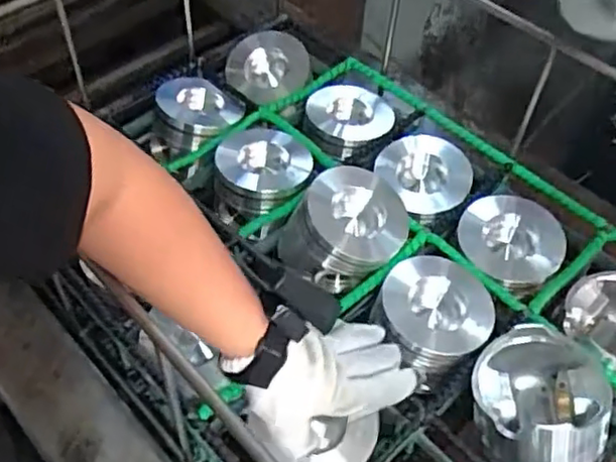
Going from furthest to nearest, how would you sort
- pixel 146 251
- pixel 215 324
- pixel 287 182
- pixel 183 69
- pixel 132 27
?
pixel 132 27, pixel 183 69, pixel 287 182, pixel 215 324, pixel 146 251

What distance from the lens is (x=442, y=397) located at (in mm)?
585

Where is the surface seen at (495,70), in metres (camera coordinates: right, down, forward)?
(0.430, -0.369, 1.506)

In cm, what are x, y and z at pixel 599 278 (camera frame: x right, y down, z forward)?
(29.4, 4.8, 66.7)

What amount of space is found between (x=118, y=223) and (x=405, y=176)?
436 millimetres

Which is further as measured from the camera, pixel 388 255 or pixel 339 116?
pixel 339 116

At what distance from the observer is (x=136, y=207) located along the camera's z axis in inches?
16.16

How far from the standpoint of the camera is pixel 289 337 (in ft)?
1.612

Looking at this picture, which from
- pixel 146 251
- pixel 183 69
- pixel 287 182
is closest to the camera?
pixel 146 251

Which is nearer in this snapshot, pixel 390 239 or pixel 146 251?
pixel 146 251

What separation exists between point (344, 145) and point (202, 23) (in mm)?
543

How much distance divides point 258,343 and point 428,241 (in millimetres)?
278

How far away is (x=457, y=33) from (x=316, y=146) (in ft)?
2.719

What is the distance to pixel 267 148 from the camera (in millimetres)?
767

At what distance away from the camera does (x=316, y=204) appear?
0.690m

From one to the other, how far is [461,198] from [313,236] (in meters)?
0.189

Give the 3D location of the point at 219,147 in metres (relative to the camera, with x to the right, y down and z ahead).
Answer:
(-0.105, -0.099, 0.767)

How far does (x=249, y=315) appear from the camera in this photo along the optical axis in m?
0.473

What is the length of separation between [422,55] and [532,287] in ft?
3.350

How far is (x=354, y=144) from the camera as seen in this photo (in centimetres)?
78.4

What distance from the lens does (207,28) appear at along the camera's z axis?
1.187 metres

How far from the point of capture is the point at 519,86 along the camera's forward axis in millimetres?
1516

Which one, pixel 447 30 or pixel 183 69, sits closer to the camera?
pixel 183 69
